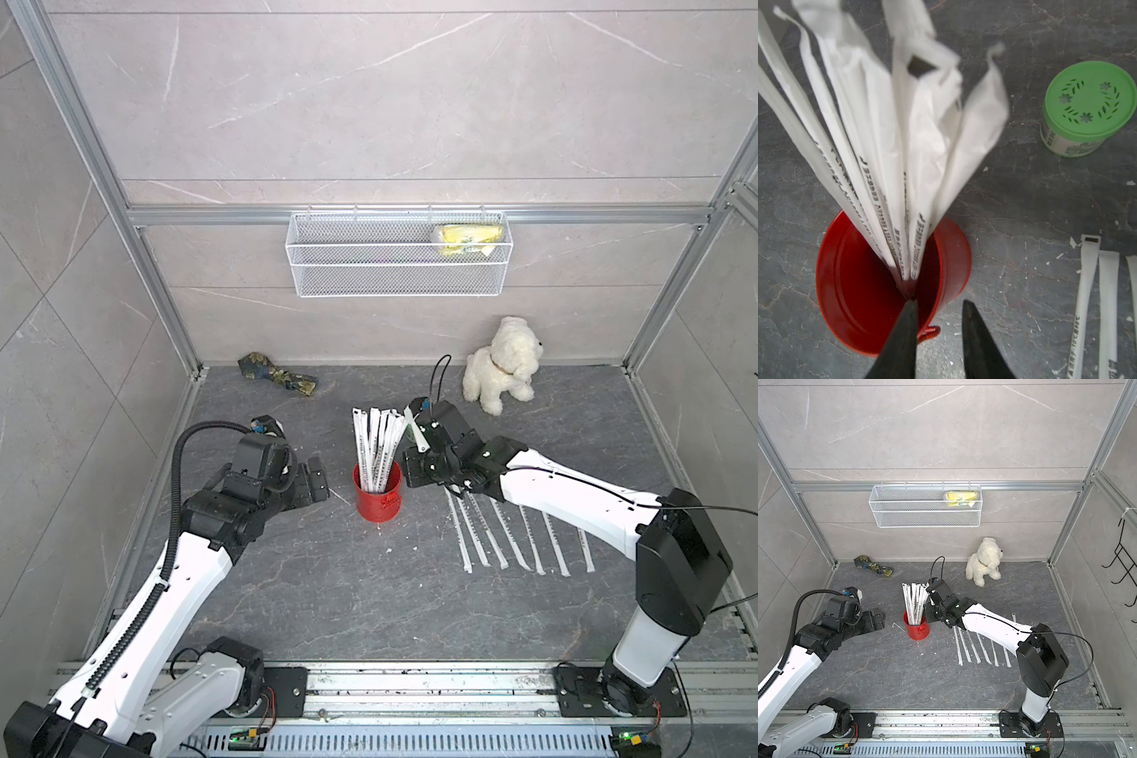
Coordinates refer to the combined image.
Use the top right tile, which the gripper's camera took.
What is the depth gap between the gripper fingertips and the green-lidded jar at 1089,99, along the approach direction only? approx. 13.5 cm
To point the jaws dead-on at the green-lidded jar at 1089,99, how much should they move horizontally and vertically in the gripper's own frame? 12.6 cm right, 7.2 cm up
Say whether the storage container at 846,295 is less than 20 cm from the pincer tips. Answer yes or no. yes
